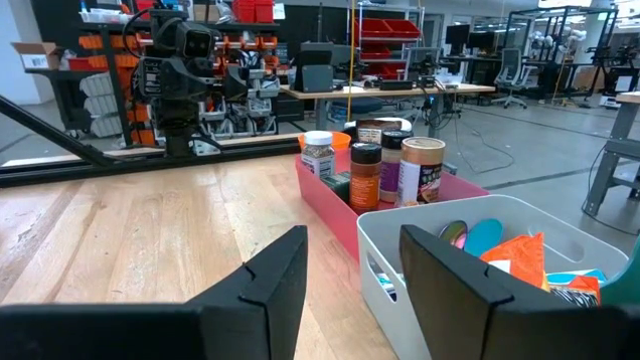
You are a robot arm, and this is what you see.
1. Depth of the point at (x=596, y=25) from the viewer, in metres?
4.95
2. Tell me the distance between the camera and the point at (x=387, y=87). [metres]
2.64
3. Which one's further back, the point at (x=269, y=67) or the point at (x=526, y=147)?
point at (x=526, y=147)
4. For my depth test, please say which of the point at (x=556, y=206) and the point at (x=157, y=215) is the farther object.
point at (x=556, y=206)
